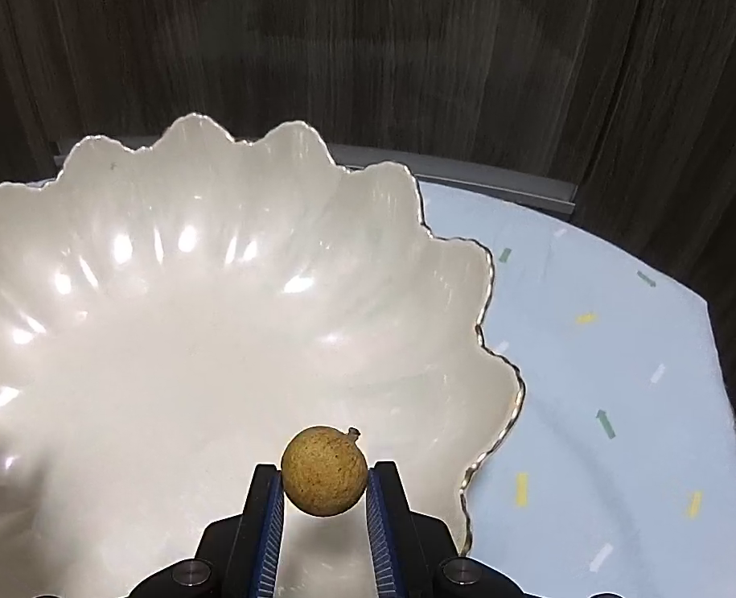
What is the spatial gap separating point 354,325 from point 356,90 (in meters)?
0.273

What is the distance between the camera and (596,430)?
0.222m

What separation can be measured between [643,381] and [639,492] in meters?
0.065

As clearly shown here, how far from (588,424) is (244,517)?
19.0 centimetres

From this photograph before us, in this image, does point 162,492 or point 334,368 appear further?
point 334,368

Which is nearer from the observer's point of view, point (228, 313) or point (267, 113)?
point (228, 313)

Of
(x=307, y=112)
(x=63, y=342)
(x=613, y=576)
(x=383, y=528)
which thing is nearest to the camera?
(x=383, y=528)

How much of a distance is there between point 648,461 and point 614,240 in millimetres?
350

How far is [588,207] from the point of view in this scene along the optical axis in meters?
0.476

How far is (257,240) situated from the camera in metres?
0.261

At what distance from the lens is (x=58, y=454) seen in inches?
7.34

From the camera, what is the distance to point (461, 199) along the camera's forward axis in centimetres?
33.3

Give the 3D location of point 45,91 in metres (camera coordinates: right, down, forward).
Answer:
(-0.341, -0.238, 0.423)

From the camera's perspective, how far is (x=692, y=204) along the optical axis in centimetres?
44.4

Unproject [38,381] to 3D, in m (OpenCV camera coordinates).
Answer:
(-0.167, 0.039, 0.209)

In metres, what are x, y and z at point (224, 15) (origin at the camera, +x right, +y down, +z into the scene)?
(-0.118, -0.252, 0.372)

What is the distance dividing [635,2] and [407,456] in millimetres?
398

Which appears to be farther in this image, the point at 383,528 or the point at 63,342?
the point at 63,342

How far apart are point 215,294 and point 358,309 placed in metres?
0.079

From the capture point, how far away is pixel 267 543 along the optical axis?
8.6 cm

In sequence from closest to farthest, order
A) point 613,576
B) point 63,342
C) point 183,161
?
point 613,576 < point 63,342 < point 183,161

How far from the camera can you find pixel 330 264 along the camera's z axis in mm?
249

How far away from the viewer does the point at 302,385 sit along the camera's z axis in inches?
8.91
